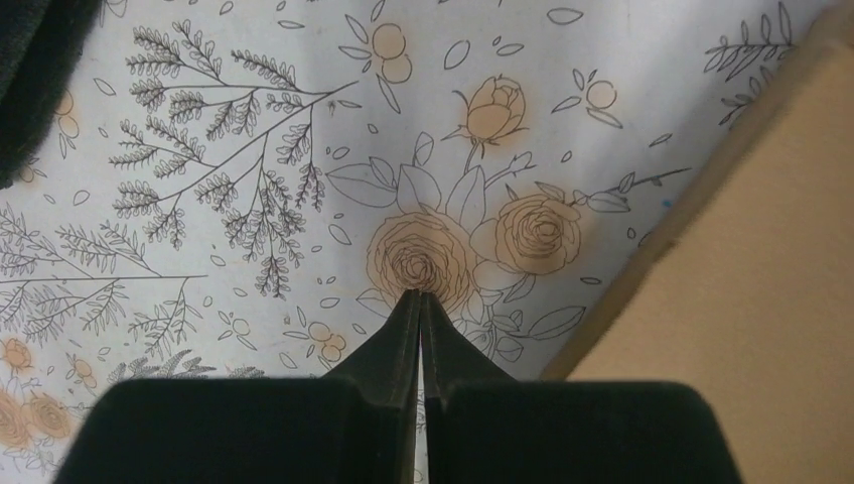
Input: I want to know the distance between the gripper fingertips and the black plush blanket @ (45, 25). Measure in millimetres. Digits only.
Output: 163
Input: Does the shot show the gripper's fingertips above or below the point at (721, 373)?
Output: above
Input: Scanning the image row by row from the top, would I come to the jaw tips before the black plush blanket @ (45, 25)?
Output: no
